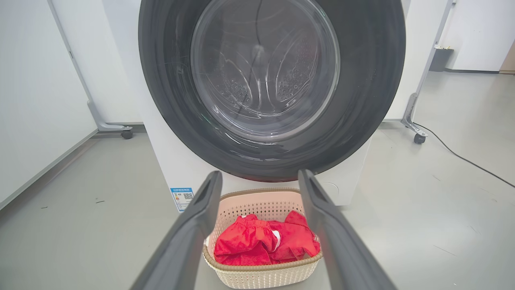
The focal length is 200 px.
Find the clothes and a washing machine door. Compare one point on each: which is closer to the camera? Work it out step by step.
Clothes: at (265, 246), depth ≈ 46.3 cm
Washing machine door: at (361, 80), depth ≈ 33.9 cm
Compare the depths: 33.9 < 46.3
Closer to the camera: washing machine door
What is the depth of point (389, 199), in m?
0.78
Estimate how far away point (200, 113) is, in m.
0.44
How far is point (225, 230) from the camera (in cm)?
49.7
